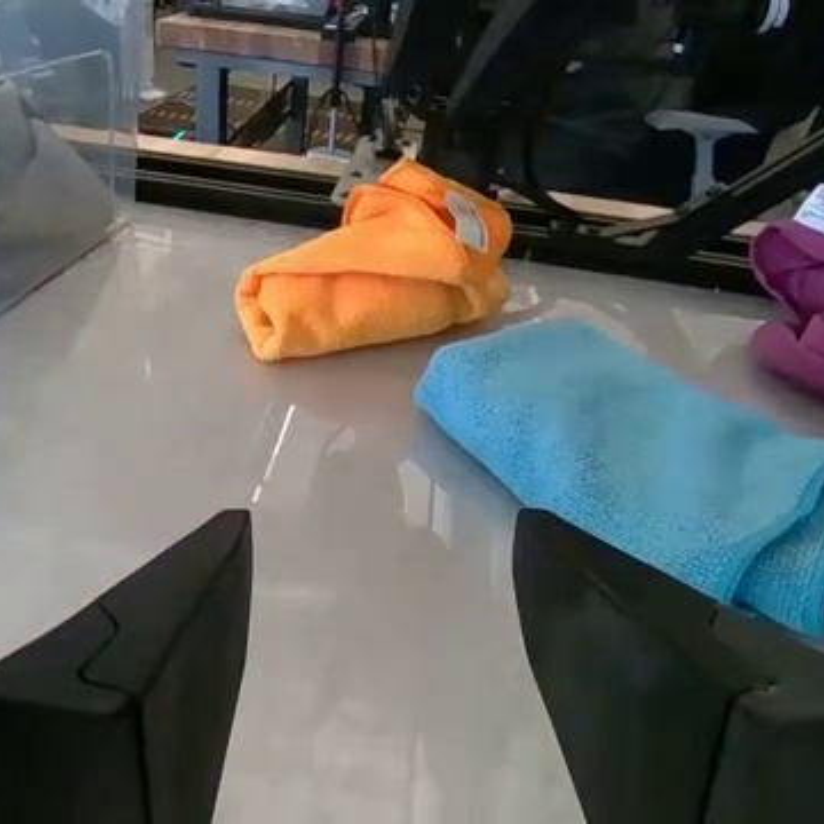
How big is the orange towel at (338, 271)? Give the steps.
True size: about 14.0 cm
Endpoints: (237, 303), (508, 218)
Apparent size = sqrt((508 - 237)^2 + (303 - 218)^2) = 284 px
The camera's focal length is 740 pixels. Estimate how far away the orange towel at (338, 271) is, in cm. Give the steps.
Depth = focal length * true size / apparent size = 740 * 14.0 / 284 = 36.5 cm
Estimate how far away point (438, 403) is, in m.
0.30
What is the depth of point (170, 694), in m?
0.07
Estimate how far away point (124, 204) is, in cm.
47.4
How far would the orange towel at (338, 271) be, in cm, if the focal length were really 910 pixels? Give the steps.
Depth = focal length * true size / apparent size = 910 * 14.0 / 284 = 44.9 cm
